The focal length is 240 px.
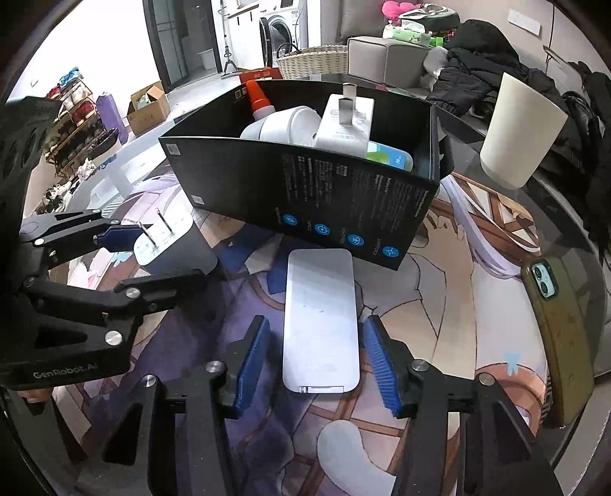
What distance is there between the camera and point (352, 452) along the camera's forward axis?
9.1 cm

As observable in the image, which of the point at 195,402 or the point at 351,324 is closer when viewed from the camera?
the point at 195,402

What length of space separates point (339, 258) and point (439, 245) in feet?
0.254

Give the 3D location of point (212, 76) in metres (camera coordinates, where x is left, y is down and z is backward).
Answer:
(1.334, -2.432, -2.051)

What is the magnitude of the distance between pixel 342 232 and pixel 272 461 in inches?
5.35

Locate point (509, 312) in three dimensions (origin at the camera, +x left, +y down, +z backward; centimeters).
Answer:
(-14.2, 3.5, -12.5)

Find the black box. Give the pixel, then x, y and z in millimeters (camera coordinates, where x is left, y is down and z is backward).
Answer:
(306, 190), at (5, -38, -117)

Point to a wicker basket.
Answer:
(313,61)

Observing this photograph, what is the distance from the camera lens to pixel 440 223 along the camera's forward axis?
165mm

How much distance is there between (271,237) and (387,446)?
0.150 meters

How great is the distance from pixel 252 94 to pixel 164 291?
18.5 centimetres

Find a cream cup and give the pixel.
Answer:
[519,129]

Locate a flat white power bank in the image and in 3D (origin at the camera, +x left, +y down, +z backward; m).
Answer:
[321, 324], at (-0.003, 0.032, -0.121)

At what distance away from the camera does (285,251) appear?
15.4 centimetres

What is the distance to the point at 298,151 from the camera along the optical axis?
0.318ft

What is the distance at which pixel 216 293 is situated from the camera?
139 millimetres

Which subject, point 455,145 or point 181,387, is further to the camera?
point 455,145

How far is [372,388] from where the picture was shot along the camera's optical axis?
0.360 feet

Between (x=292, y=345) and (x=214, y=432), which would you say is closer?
(x=214, y=432)

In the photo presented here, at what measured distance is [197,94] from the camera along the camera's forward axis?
1.670 meters

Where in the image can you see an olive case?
[557, 343]

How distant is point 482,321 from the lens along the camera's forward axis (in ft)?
0.406
